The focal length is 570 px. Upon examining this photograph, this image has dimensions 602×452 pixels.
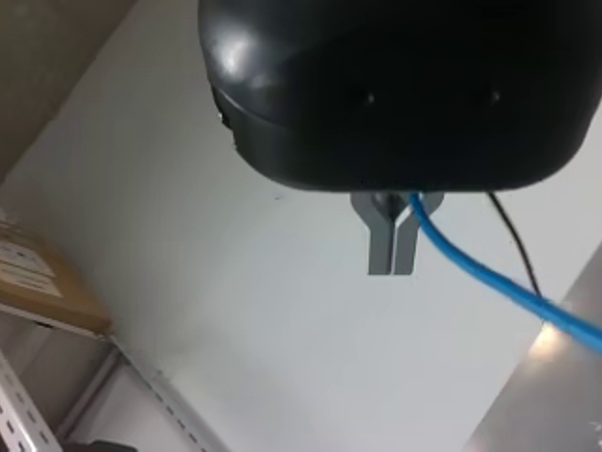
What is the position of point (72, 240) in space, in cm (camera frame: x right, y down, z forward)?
(-69.3, 4.4, 180.6)

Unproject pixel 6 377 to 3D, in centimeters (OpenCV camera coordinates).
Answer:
(-48.4, 25.0, 97.9)

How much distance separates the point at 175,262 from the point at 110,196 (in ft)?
1.370

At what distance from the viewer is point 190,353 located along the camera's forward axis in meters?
1.370

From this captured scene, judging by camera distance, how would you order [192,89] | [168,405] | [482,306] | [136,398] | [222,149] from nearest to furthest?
[482,306] → [168,405] → [136,398] → [222,149] → [192,89]

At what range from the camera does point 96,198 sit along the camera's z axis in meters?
1.834

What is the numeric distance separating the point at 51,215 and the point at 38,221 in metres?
0.060

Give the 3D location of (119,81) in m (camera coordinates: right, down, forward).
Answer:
(-0.624, -0.496, 2.054)

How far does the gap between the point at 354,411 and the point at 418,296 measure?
10.01 inches

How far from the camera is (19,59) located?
2.074 metres

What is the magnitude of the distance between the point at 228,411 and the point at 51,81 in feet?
4.933

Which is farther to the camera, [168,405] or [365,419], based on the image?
[168,405]

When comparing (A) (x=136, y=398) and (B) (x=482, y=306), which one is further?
(A) (x=136, y=398)

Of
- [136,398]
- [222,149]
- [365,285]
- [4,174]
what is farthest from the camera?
[4,174]

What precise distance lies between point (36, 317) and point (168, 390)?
13.08 inches

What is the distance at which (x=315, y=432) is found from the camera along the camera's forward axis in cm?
111.5

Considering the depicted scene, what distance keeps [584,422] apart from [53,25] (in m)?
2.226

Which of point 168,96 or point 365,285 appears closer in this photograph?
point 365,285

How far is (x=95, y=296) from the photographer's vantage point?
1.583 metres

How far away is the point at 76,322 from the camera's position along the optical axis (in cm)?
141.0

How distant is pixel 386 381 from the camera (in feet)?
3.533

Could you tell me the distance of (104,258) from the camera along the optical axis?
168.7cm

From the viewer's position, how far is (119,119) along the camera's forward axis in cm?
195.4
